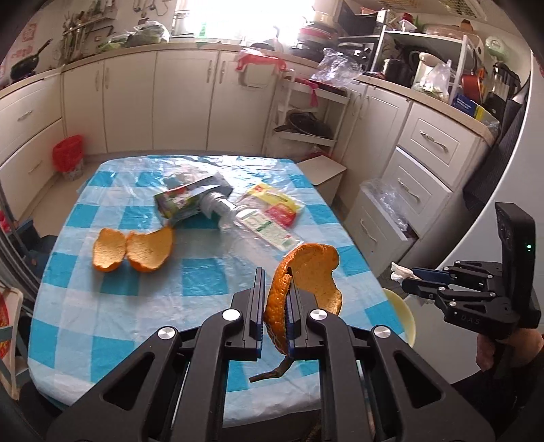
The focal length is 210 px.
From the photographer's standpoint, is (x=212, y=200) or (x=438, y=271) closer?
(x=438, y=271)

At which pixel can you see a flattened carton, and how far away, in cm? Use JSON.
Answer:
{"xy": [185, 201], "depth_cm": 26.3}

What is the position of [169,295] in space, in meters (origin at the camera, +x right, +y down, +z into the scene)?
(-0.115, 0.085, 0.208)

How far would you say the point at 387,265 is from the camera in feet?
2.29

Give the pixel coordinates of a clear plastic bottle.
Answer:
(252, 221)

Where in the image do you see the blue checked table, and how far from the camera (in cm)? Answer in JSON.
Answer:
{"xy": [201, 282], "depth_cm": 23.2}

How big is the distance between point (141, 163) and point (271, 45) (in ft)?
3.99

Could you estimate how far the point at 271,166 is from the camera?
1.604 ft

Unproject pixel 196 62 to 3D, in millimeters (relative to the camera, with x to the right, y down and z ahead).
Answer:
(-415, -885, 863)

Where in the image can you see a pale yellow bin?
[401, 316]

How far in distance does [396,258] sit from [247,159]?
680 millimetres

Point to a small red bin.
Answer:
[68, 156]

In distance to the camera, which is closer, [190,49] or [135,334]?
[135,334]

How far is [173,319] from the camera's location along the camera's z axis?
0.19 meters

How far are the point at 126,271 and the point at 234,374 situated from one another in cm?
17.7

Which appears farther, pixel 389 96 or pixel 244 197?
pixel 389 96

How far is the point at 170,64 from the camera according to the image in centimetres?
82.8

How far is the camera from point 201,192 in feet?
0.92

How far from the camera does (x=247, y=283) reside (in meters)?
0.25

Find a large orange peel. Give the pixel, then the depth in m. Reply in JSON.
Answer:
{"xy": [306, 275], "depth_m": 0.135}

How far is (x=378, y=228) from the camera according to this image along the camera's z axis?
0.74 metres

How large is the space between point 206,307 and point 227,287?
1.45 inches

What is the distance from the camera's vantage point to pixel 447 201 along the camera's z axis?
1.698 ft
